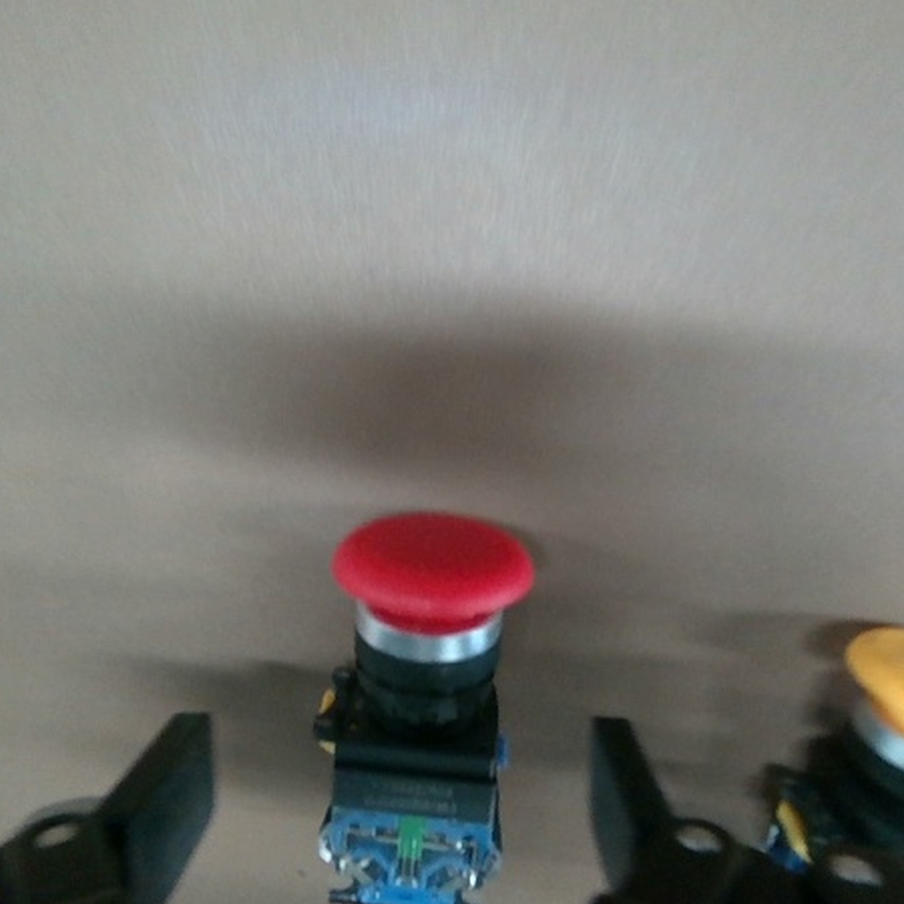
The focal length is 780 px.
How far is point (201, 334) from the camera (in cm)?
16.1
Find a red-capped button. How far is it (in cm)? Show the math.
Location: (428, 573)
Opposite edges: (334, 573), (533, 573)
Span in pixels = 533 - 334 = 199 px
Actual span ≈ 4.1 cm
Depth = focal length * actual span / span in pixels = 780 * 4.1 / 199 = 16.1 cm
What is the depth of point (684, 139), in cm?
14.9
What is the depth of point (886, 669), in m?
0.16
